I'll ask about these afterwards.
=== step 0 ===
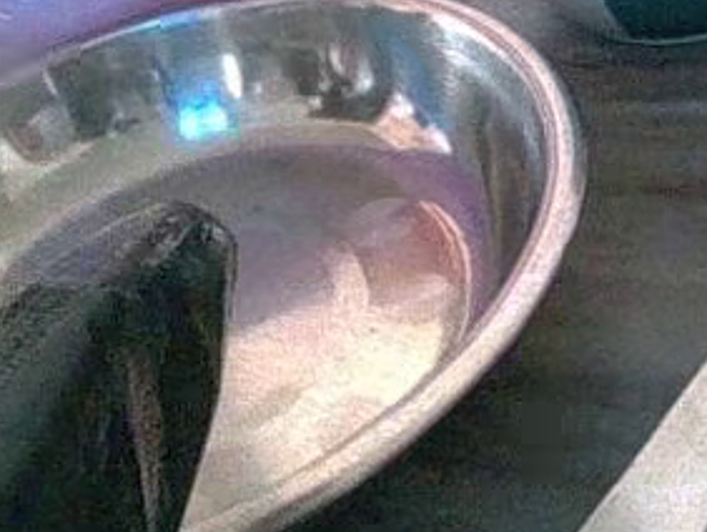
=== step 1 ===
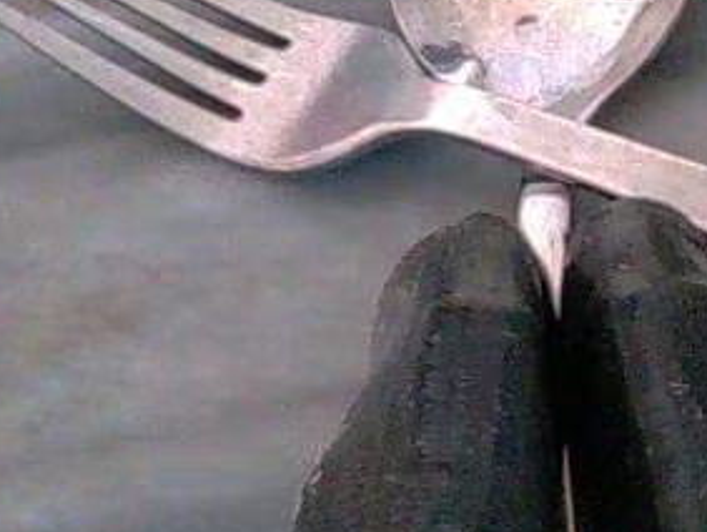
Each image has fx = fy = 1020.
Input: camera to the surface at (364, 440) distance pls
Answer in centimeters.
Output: 6.8
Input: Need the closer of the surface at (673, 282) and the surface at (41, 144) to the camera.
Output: surface at (673, 282)
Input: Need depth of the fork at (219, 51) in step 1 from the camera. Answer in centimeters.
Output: 13.0
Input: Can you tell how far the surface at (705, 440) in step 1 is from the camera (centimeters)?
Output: 6.2
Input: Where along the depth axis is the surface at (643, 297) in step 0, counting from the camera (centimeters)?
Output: 15.4
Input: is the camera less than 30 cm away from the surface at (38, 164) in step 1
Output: Yep
